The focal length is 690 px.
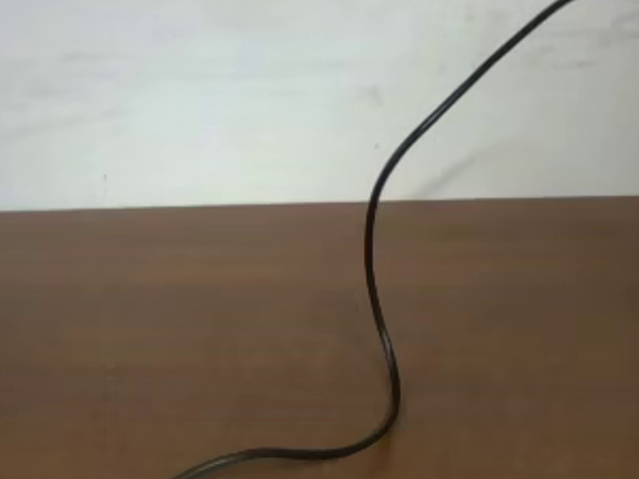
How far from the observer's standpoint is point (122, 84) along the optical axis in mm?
633

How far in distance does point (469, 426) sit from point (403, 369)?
0.06 metres

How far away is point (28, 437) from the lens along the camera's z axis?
387 mm

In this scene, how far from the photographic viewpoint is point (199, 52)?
1.991 ft

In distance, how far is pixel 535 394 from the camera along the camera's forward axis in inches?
14.67

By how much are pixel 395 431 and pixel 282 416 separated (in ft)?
0.21

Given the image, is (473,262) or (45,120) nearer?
(473,262)

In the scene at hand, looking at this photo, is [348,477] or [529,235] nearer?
[348,477]

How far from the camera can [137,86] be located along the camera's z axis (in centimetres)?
63.1

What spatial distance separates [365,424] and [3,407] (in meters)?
0.22

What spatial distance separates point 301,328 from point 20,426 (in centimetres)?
18.0

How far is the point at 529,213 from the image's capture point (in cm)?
58.4

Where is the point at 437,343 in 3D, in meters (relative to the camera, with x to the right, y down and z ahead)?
(0.074, 0.065, 0.427)

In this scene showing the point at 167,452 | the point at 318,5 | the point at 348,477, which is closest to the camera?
the point at 348,477

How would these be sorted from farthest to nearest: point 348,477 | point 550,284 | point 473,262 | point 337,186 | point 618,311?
point 337,186, point 473,262, point 550,284, point 618,311, point 348,477

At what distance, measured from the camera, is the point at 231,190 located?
66.0 cm

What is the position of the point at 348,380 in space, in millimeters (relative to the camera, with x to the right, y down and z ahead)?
(17, 83, 404)

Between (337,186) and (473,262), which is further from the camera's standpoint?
(337,186)

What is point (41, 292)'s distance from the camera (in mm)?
546

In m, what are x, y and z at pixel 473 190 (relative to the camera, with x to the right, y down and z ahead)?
(0.138, -0.043, 0.617)

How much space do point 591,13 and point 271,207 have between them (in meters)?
0.31

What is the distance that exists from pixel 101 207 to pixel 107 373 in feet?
0.97

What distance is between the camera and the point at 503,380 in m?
0.39
